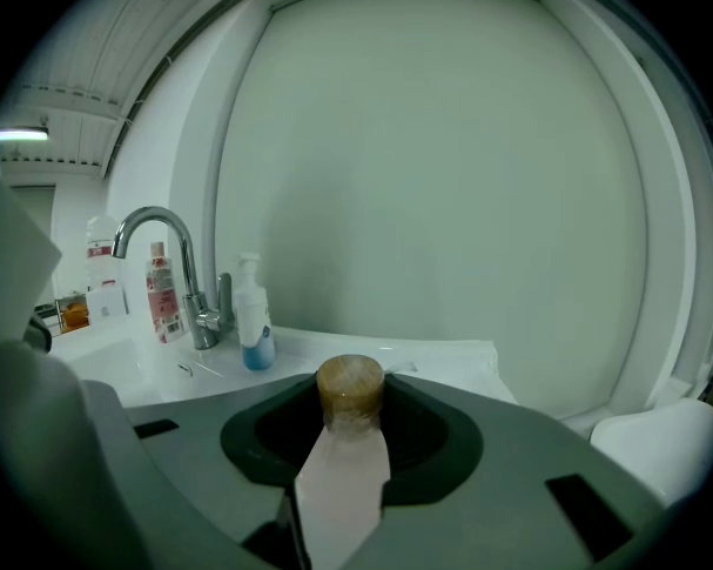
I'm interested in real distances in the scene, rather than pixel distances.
Prompt: how far away is the point at 234,218 from the point at 327,356
Don't use digits.
Response: Fifty-one centimetres.

Prompt: What's the z-distance of the point at 405,353 from the camera? Don't use digits.
Response: Twenty-five centimetres.

Prompt: Give me the range from the camera to the point at 266,192. Don't use digits.
Response: Forty-three centimetres.

Prompt: How far is the point at 237,232 from where the picture was taken? Don't use digits.
Response: Forty-seven centimetres.

Prompt: Looking at this photo, what's the depth of the point at 234,218? Don't use digits.
Response: Forty-seven centimetres.

Prompt: Say the depth of the point at 327,356. Don't use digits.
Response: Twenty-six centimetres.

Prompt: Compare the depth of the point at 462,152 and the point at 230,320. Which is farther?
Response: The point at 462,152.

